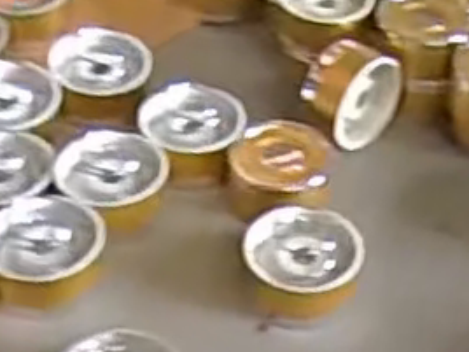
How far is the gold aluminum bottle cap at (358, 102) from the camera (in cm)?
78.0
